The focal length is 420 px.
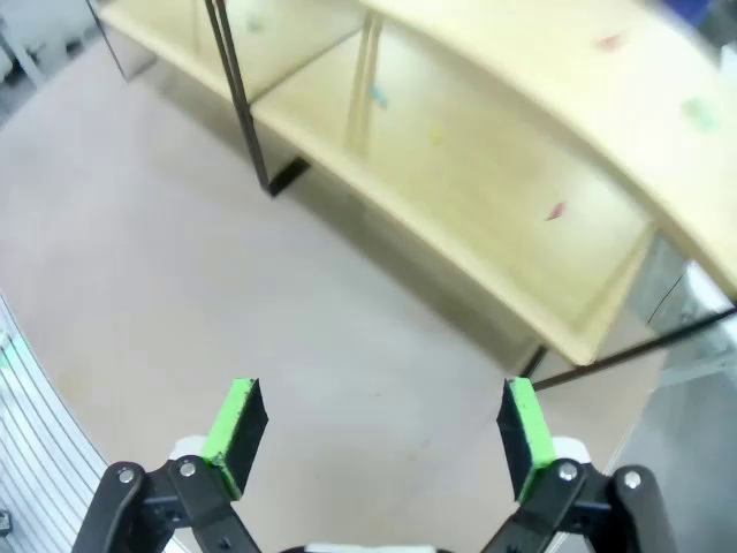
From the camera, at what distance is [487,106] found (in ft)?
1.316

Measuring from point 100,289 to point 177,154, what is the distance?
0.737ft

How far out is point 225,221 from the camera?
519 mm

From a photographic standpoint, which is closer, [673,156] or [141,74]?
[673,156]

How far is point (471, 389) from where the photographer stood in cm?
46.3

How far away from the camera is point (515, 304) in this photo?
325mm

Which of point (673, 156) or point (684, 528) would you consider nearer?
point (673, 156)

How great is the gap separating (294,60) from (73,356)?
461 millimetres

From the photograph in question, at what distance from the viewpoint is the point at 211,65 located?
406 mm

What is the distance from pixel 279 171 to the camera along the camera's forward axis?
1.798 feet

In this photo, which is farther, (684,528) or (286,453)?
(684,528)

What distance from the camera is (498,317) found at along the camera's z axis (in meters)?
0.493

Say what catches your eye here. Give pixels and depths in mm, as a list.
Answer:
- shelves [495, 128]: 391 mm

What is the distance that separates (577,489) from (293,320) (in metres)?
0.422

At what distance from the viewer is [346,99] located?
392mm

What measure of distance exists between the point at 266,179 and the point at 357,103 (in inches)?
6.67

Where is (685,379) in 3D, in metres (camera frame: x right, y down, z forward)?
(0.751, 0.226, 0.773)

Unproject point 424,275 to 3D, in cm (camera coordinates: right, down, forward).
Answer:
(6.7, -1.0, 50.6)
